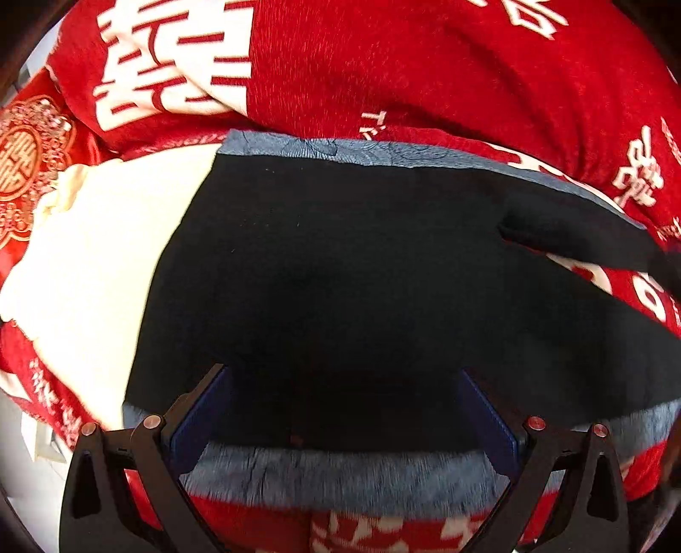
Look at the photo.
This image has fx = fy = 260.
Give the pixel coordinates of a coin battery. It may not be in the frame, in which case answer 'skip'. skip
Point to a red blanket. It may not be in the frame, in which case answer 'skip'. (426,77)
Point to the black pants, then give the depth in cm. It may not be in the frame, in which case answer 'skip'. (349,277), 17.6 centimeters
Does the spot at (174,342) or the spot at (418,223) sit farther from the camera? spot at (418,223)
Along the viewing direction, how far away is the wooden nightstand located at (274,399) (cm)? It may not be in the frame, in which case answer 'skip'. skip
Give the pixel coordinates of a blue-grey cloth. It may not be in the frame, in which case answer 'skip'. (341,481)
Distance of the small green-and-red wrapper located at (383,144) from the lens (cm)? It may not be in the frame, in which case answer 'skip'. skip
